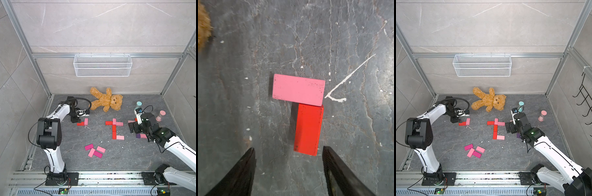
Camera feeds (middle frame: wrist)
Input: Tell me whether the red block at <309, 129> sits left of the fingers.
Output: no
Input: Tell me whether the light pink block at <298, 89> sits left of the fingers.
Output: no
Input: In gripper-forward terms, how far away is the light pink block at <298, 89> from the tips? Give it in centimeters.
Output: It's 5.4 cm.
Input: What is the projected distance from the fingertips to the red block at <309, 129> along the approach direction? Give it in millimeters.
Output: Looks like 38 mm.
